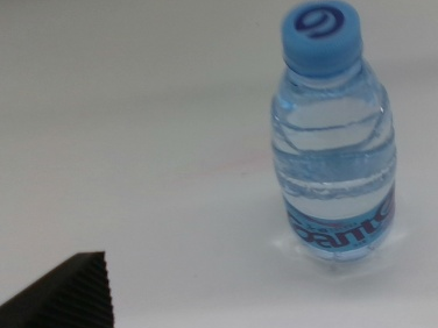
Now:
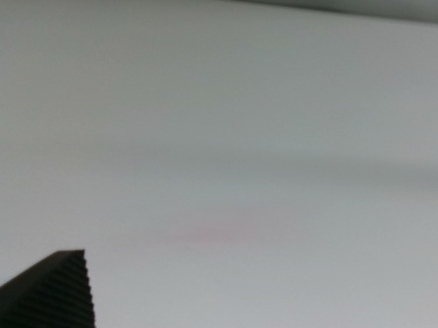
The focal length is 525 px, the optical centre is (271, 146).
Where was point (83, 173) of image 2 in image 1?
[145, 121]
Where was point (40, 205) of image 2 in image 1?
[110, 154]
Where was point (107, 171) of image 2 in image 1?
[167, 114]
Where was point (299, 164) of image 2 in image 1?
hidden
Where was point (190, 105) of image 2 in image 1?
[236, 42]
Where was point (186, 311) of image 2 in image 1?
[259, 222]
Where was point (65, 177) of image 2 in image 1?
[130, 127]
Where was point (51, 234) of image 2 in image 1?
[124, 177]
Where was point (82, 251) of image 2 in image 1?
on the gripper
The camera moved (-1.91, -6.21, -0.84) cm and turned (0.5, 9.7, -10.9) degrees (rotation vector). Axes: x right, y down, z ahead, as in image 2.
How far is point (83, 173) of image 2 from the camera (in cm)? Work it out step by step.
In image 1: (145, 121)
Lens distortion: small
With the camera's turn undone = (145, 121) rotated by (-0.5, -9.7, 10.9) degrees = (54, 91)
Shift in y = 91 - 173 = -82 px
Pixels from centre = 91 - 146 = -55 px
Depth = (focal length × move down - pixels from centre × move ahead) / shift = (525 × (-6.21) - (-55) × (-0.84)) / (-82) = (-3260.25 - 46.2) / (-82) = -3306.45 / (-82) = 40.3 cm
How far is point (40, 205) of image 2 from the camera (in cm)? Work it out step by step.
In image 1: (110, 154)
Lens distortion: small
With the camera's turn undone = (110, 154) rotated by (-0.5, -9.7, 10.9) degrees = (8, 118)
Shift in y = 118 - 205 = -87 px
Pixels from centre = 118 - 146 = -28 px
Depth = (focal length × move down - pixels from centre × move ahead) / shift = (525 × (-6.21) - (-28) × (-0.84)) / (-87) = (-3260.25 - 23.52) / (-87) = -3283.77 / (-87) = 37.7 cm
